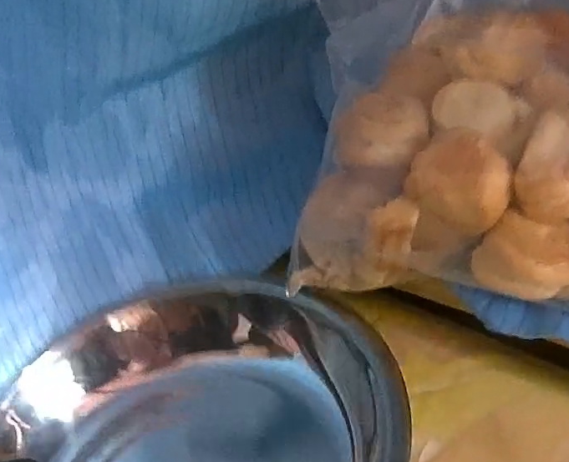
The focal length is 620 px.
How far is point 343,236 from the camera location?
19.3cm

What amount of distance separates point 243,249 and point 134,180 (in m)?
0.056

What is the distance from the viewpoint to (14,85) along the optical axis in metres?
0.201

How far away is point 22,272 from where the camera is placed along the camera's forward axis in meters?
0.221

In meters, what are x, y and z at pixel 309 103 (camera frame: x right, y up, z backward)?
(0.010, 0.054, -0.258)

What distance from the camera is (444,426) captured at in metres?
0.178

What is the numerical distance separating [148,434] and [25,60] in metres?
0.135

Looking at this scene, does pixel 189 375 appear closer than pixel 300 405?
No

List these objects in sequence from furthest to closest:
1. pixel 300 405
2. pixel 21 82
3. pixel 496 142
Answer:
1. pixel 21 82
2. pixel 300 405
3. pixel 496 142

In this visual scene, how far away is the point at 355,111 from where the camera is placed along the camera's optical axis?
19.1cm

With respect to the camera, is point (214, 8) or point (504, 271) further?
point (214, 8)

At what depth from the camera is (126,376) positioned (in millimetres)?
204

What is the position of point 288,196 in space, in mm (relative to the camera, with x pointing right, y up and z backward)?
(1, 13, -235)

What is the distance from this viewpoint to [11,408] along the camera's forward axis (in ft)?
0.637

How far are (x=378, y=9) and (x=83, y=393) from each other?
0.530ft

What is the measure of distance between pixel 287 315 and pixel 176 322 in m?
0.040

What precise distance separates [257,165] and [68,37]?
0.092 metres

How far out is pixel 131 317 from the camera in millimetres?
205

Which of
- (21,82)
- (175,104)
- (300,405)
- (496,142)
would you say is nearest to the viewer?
(496,142)

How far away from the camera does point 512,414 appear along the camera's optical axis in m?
0.170

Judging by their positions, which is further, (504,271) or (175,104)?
(175,104)

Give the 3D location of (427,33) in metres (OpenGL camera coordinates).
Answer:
(0.043, 0.064, -0.186)

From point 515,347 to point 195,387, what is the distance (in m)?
0.105
